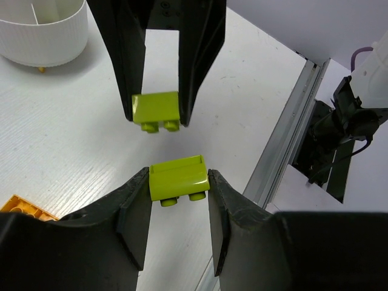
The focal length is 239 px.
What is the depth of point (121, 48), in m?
0.144
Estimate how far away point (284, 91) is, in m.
0.532
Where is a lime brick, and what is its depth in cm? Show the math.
Position in the image: (178, 177)
Endpoints: (149, 187), (207, 175)
Size in pixels = √((207 - 149)² + (187 - 175)²) = 59 px
Real size ≈ 3.2 cm
Distance from the camera = focal length · real size / size in pixels = 239 · 3.2 / 59 = 13.0 cm
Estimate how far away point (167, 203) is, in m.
0.130
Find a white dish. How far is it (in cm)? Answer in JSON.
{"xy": [42, 30], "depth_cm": 31.1}
